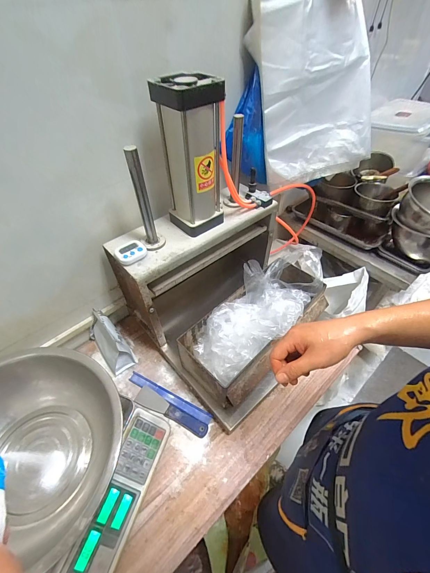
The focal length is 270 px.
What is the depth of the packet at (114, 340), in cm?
80.2
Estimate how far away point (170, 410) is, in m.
0.699
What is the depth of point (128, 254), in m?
0.628
